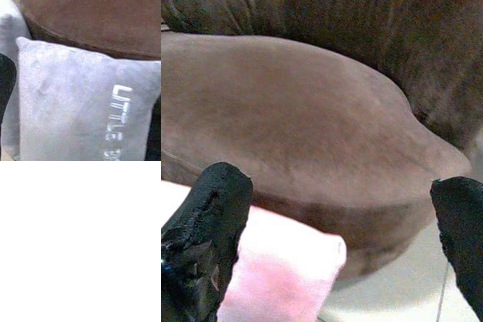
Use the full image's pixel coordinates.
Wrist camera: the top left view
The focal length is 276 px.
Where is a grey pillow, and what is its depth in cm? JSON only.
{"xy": [89, 123], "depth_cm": 39.3}
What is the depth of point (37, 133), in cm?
44.5
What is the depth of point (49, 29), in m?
0.545
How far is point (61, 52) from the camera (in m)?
0.454
